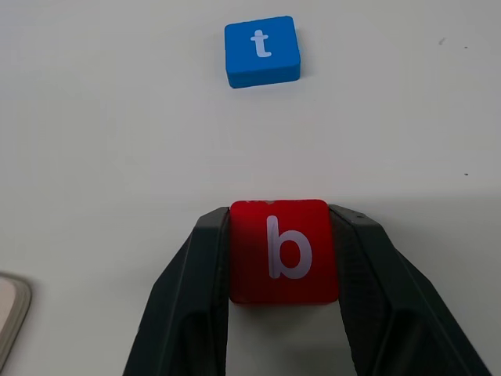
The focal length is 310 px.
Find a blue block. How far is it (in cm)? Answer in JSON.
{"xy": [261, 48], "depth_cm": 12.9}
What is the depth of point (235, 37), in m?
0.133
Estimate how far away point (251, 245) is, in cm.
8.9
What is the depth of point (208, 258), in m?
0.068
